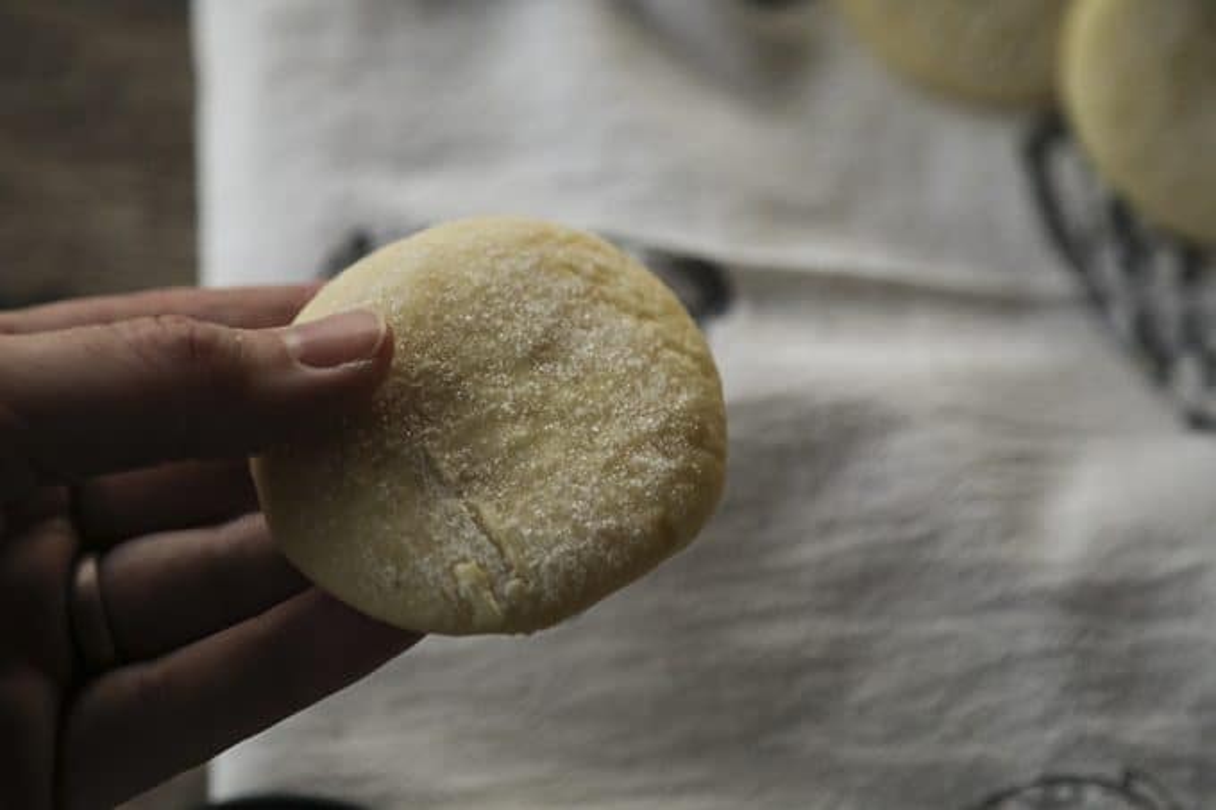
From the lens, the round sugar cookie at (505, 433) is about 0.258 m away.
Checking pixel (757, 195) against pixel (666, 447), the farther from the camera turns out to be pixel (757, 195).
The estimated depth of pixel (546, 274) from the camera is 0.269 m.
